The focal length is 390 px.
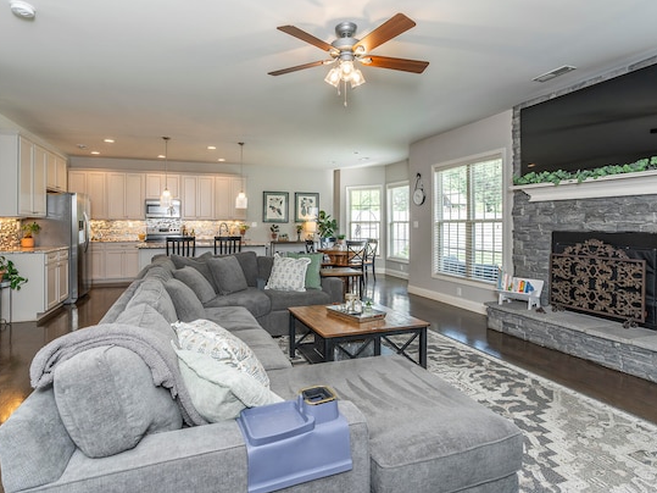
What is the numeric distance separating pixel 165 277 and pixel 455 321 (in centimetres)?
368

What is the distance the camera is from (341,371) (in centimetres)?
216

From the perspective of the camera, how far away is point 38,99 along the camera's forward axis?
4639 millimetres

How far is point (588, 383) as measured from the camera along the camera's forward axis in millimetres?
3235

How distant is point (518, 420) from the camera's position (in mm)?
2600

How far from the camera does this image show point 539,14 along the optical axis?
2.96m

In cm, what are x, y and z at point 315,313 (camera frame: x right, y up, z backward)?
(-12, -60, -355)

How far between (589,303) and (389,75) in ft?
10.2

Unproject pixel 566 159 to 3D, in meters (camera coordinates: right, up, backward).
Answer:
(2.65, 0.97, -4.53)

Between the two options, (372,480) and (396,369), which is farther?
(396,369)

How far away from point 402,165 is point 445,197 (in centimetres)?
300

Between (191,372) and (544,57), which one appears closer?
(191,372)

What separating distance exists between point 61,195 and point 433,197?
19.9 ft

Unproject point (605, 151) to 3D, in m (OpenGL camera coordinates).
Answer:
(2.81, 0.96, -4.13)

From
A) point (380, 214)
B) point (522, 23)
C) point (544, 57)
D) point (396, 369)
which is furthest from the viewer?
point (380, 214)

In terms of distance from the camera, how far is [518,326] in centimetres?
449

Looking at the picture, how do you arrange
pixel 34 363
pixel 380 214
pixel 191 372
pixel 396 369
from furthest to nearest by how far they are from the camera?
1. pixel 380 214
2. pixel 396 369
3. pixel 191 372
4. pixel 34 363

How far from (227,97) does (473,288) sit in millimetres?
4328

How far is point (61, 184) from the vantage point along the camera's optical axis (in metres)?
6.78

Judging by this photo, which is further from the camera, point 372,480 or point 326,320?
point 326,320

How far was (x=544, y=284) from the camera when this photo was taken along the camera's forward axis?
15.7 feet

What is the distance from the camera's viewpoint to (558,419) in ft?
8.62

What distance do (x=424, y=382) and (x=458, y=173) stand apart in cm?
496
